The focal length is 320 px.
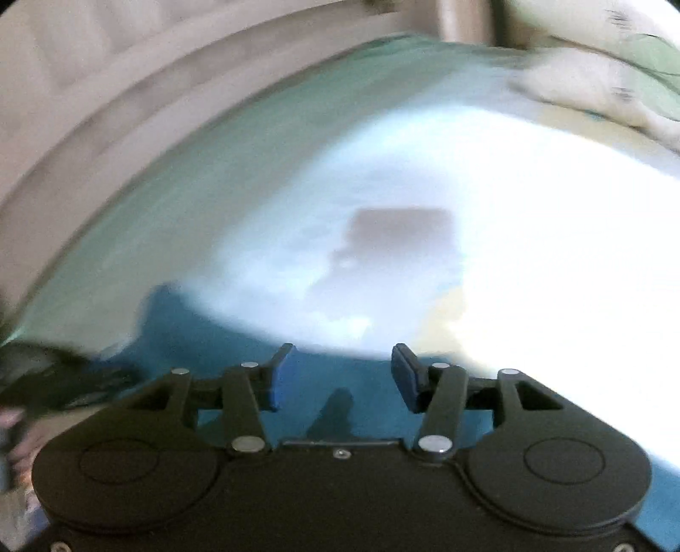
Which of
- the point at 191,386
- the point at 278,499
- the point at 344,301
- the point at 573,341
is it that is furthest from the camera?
the point at 344,301

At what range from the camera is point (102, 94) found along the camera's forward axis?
0.398 m

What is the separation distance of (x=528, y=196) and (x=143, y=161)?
26.64 inches

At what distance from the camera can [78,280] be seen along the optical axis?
1.380 ft

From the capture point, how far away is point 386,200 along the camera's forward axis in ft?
1.144

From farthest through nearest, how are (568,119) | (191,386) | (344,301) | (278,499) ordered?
(568,119), (344,301), (191,386), (278,499)

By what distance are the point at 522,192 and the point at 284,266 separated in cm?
27.9

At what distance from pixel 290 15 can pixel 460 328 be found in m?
0.801

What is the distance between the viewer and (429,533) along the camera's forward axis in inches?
1.43

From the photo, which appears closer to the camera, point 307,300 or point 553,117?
point 307,300

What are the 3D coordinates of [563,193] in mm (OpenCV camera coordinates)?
(256, -108, 293)

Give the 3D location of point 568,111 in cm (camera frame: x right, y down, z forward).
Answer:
(36.6, -28.4, 35.9)

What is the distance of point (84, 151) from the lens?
1.396ft

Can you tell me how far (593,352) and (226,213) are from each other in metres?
0.448

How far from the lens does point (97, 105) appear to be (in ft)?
1.322

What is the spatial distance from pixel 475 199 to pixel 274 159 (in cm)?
32.2

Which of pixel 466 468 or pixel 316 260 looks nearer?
pixel 466 468

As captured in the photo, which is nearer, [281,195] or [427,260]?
[427,260]

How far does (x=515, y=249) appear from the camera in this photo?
267 millimetres

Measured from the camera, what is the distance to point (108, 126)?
1.440 feet

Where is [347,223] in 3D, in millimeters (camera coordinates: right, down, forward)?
(5, -68, 342)

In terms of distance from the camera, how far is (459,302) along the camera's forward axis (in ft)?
0.816

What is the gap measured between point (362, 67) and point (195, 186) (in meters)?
0.572
